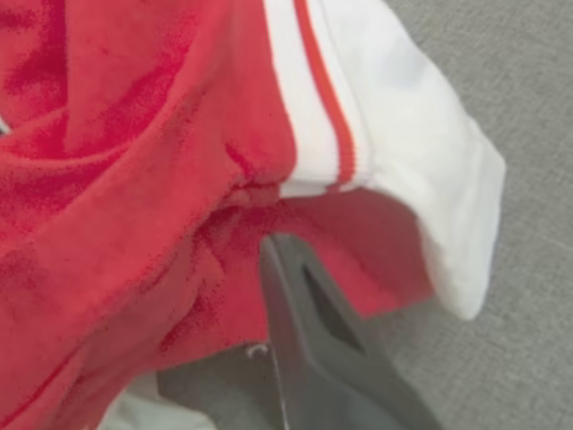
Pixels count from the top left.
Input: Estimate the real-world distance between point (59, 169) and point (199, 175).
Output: 22 millimetres
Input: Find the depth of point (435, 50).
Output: 260 millimetres
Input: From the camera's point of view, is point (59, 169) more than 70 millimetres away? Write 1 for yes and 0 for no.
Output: 1
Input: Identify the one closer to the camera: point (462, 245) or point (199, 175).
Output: point (199, 175)
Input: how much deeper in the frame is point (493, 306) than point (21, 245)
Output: 96 millimetres
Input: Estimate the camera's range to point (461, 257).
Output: 155 millimetres
